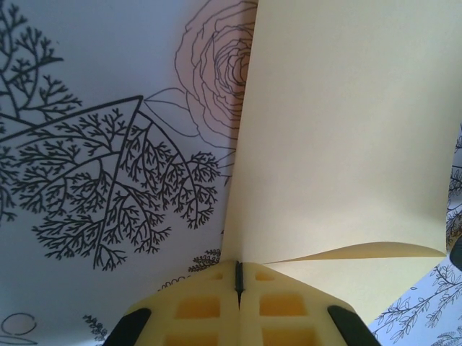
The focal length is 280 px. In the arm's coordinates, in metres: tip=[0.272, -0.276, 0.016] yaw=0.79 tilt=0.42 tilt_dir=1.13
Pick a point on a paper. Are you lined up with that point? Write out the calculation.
Paper: pixel (339, 144)
Spot straight below the gripper: (237, 273)
Error right in the image ≈ 0.038 m
Error up in the image ≈ 0.042 m
Image right, in the arm's axes = (cos(yaw), sin(yaw)) = (cos(0.79), sin(0.79)) = (0.704, 0.710)
Image up, in the arm's axes = (-sin(yaw), cos(yaw)) = (-0.710, 0.704)
Move = error right · image right + error up · image up = 0.038 · (0.704, 0.710) + 0.042 · (-0.710, 0.704) = (-0.003, 0.057) m
Target = tip + move = (0.272, -0.276) + (-0.003, 0.057) = (0.269, -0.219) m
Length of the move = √((-0.003)² + 0.057²) = 0.057 m
Lined up (within 0.02 m)? 0.057 ≥ 0.02, so no
